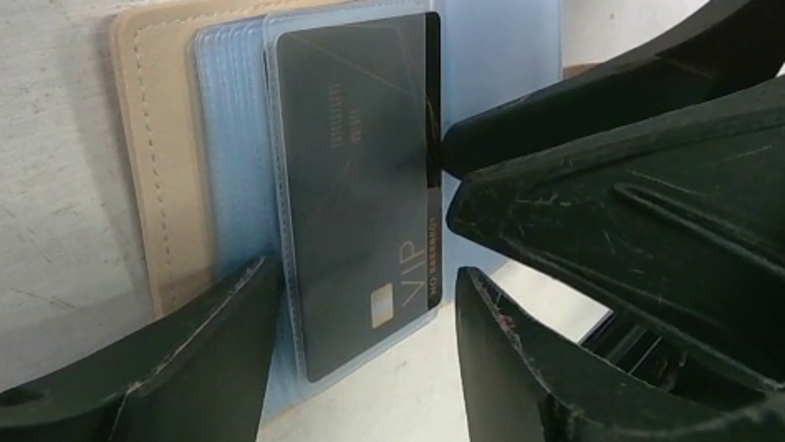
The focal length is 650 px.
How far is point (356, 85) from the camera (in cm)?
15.5
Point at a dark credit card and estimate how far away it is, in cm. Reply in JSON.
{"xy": [360, 83], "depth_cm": 15.6}
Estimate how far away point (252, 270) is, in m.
0.14
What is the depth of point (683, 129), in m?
0.13
